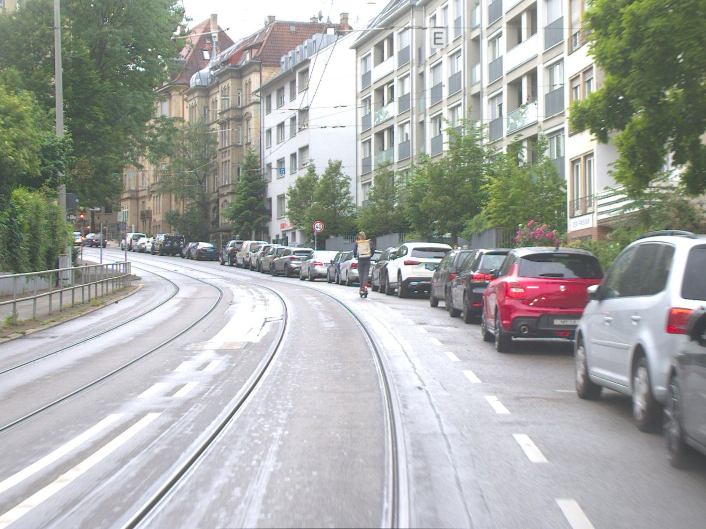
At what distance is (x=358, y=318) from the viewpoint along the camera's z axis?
30326mm

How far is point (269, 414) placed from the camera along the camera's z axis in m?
13.3

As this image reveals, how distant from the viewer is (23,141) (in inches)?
1562

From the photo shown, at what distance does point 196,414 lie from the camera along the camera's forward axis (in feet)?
44.3

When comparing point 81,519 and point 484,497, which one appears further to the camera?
point 484,497

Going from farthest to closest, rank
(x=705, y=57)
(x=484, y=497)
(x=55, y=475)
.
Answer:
(x=705, y=57), (x=55, y=475), (x=484, y=497)

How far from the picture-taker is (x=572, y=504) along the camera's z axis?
9071 mm

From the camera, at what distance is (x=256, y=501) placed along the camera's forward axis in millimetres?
8917

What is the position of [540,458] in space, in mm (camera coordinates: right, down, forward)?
(1333, 1370, 10753)

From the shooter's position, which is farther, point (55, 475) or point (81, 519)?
point (55, 475)

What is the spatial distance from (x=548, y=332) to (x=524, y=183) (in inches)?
1523

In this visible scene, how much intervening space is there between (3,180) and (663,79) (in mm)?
22387

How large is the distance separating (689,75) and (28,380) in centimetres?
1017

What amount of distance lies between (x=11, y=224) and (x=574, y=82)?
3020 centimetres

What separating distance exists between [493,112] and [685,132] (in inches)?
2119

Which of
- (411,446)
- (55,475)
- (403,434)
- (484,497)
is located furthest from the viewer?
(403,434)

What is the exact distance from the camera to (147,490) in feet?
30.7

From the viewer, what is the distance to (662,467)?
10.4 meters

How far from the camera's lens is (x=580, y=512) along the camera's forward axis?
341 inches

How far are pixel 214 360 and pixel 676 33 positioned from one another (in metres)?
7.64

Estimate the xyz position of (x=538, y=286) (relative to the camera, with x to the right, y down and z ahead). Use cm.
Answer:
(256, 30, 2094)

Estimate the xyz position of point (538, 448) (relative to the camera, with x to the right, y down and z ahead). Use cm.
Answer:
(139, 136, 1130)

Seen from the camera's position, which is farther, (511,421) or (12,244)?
(12,244)
